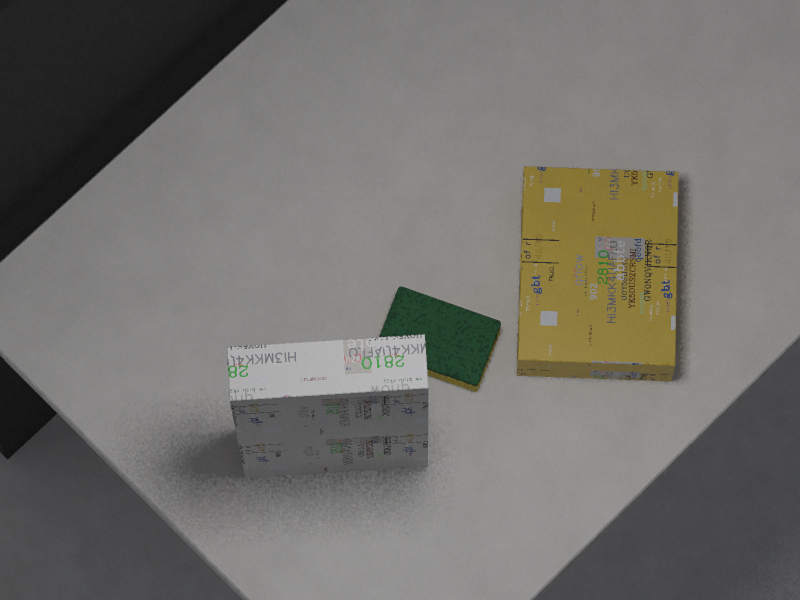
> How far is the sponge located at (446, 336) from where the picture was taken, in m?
3.49
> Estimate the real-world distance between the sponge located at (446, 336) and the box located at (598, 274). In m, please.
0.17
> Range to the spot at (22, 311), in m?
3.54
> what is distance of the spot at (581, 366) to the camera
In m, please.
3.47
